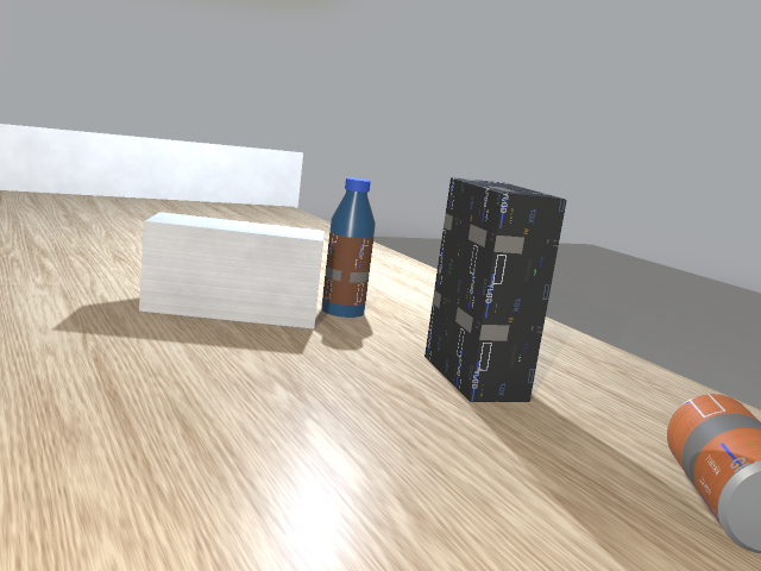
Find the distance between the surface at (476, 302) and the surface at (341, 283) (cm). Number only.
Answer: 25.5
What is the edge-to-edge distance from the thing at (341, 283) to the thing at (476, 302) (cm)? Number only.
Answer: 14.5
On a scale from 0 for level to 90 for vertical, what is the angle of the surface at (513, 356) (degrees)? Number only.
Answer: 90
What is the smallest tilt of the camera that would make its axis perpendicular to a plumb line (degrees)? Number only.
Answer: 13
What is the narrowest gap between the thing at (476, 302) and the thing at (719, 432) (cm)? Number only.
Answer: 13.5
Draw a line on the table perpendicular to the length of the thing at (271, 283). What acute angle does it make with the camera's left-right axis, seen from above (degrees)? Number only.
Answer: 85
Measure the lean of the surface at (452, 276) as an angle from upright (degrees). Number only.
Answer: 0
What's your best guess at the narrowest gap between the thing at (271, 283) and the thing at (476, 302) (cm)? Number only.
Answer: 13.3
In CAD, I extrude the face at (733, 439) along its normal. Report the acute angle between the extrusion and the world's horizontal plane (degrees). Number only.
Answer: 57
